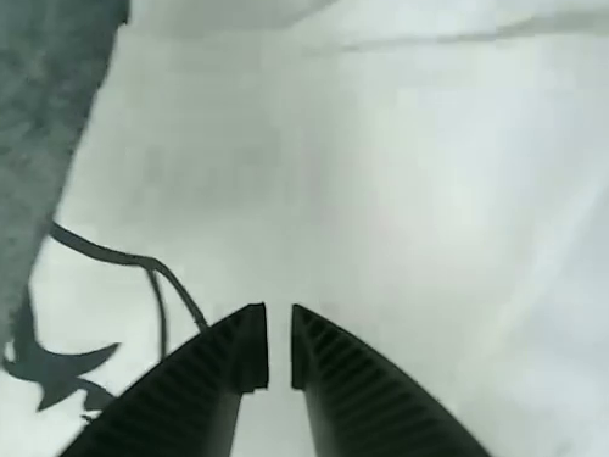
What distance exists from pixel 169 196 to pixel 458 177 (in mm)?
79

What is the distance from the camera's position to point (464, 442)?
0.313 feet

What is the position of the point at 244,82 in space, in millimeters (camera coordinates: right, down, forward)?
(-16, -39, 148)

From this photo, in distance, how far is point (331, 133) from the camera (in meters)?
0.148

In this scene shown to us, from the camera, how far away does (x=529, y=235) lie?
0.149 m

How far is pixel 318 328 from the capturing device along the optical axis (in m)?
0.132

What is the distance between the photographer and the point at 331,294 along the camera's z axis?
15.6 centimetres

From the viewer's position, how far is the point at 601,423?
159 millimetres

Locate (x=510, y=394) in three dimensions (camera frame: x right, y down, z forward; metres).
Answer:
(0.057, 0.046, 0.158)

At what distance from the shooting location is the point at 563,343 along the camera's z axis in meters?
0.153

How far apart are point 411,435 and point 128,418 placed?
0.165 feet

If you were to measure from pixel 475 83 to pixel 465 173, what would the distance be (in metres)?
0.023

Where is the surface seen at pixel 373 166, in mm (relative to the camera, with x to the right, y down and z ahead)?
(18, -17, 149)

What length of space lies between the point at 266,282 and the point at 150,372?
50 millimetres

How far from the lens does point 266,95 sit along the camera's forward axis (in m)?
0.148

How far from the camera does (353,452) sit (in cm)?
9.5

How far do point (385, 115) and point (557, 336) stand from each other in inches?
2.98

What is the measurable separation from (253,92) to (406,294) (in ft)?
0.227
